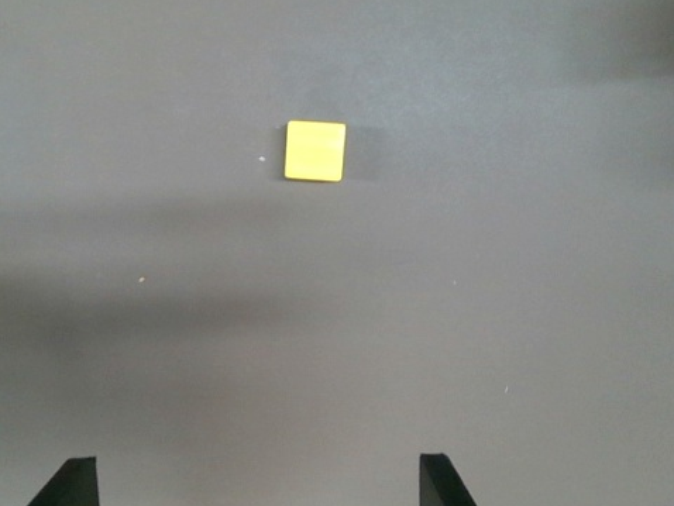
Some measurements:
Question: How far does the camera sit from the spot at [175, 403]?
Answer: Roughly 22.4 in.

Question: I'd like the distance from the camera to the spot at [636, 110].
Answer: The spot at [636, 110] sits about 20.7 in away.

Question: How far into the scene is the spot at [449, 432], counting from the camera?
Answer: Roughly 23.1 in from the viewpoint.

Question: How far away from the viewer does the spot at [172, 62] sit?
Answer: It's about 19.7 in away.

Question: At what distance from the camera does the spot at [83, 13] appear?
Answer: 19.3 in from the camera.

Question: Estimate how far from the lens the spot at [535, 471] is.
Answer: The spot at [535, 471] sits about 23.5 in away.

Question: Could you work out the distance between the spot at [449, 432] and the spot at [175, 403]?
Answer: It's about 11.6 in.

